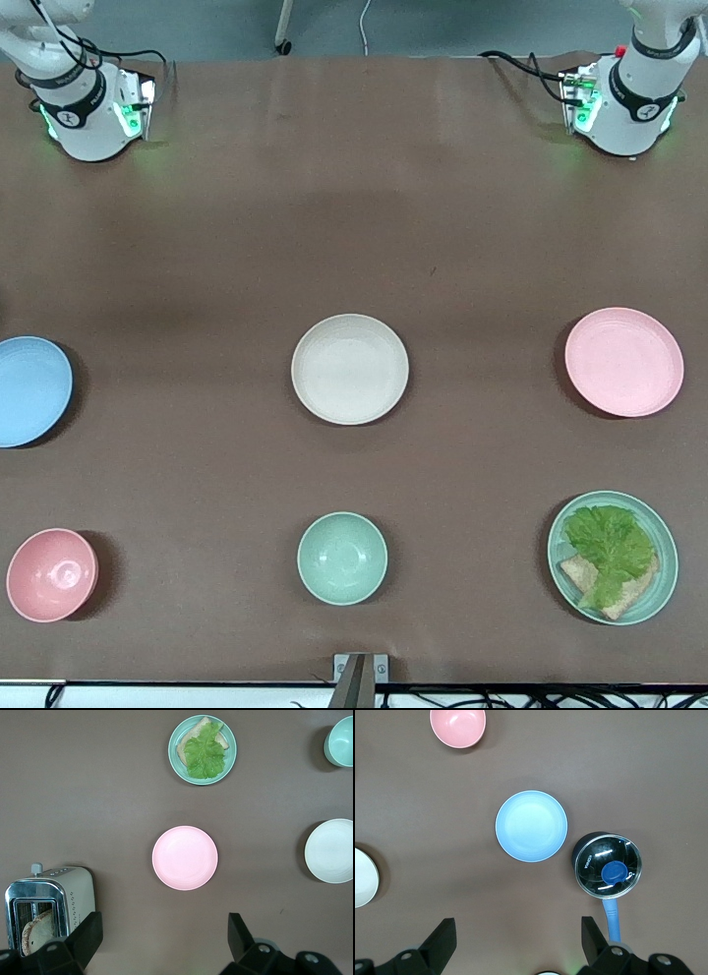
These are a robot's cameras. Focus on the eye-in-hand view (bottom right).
Question: how far r the fingers from the saucepan located at column 608, row 866
In inches, please. Roughly is fine. Just the number.
Answer: 15

